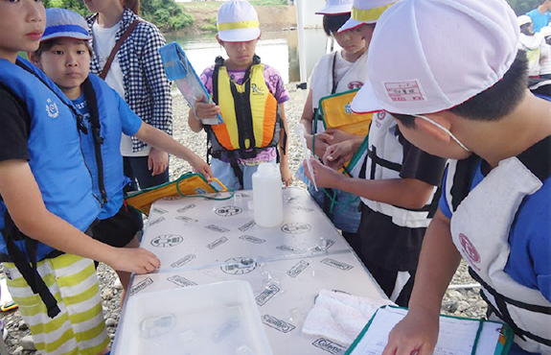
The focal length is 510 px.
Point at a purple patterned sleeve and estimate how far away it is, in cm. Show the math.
Location: (276, 83)
Endpoints: (266, 65), (284, 102)
Span in pixels = sqrt((284 - 266)^2 + (102 - 65)^2) = 41 px
Real span: about 20.2 cm
Distance = focal length * real span / span in pixels = 510 * 20.2 / 41 = 251.3 cm
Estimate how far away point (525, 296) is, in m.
1.052
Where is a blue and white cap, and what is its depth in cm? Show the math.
Location: (64, 25)
Endpoints: (46, 22), (87, 28)
Span in pixels = sqrt((87 - 46)^2 + (28 - 22)^2) = 41 px
Real span: about 14.3 cm
Distance = focal length * real span / span in pixels = 510 * 14.3 / 41 = 177.9 cm
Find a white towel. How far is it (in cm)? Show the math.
Location: (340, 316)
Endpoints: (304, 324), (393, 303)
Span in pixels = sqrt((393 - 304)^2 + (324 - 303)^2) = 91 px
Real span: about 22.5 cm
Distance = focal length * real span / span in pixels = 510 * 22.5 / 91 = 126.1 cm
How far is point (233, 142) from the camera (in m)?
2.448
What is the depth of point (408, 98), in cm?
100.8
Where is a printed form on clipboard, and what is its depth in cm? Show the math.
Location: (186, 78)
Endpoints: (165, 45), (216, 124)
Span in pixels = sqrt((216 - 165)^2 + (124 - 45)^2) = 94 px
Real span: about 37.6 cm
Distance = focal length * real span / span in pixels = 510 * 37.6 / 94 = 204.0 cm
